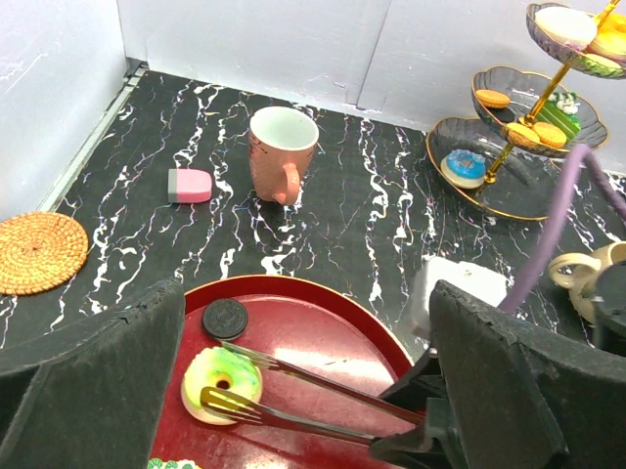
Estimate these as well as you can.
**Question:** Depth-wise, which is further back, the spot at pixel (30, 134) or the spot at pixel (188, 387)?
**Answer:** The spot at pixel (30, 134)

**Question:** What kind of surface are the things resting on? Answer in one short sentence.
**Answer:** They are on a black surface with a white marble-like vein pattern.

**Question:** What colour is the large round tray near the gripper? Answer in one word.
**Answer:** Red

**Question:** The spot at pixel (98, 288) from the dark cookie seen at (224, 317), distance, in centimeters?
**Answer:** 13.5 cm

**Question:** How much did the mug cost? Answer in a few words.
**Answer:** Can't tell from the photo.

